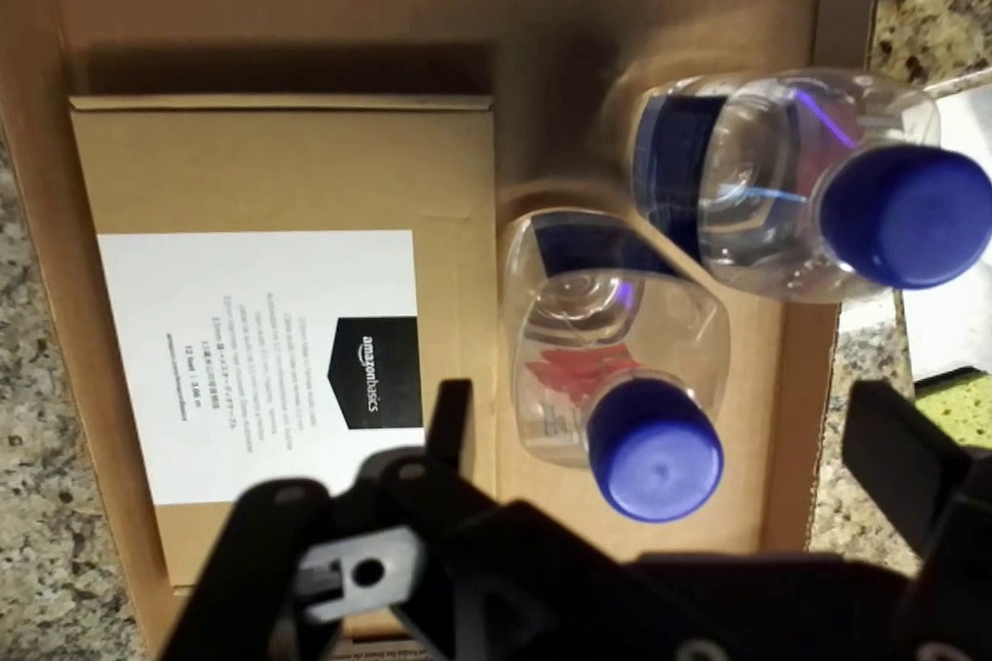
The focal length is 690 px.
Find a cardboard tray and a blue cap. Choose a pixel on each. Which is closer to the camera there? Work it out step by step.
Cardboard tray: pixel (557, 54), depth ≈ 29.4 cm
Blue cap: pixel (908, 209), depth ≈ 13.9 cm
Comparison: 13.9 < 29.4
Closer to the camera: blue cap
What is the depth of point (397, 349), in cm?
30.5
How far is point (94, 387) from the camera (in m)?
0.30
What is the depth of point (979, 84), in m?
0.31
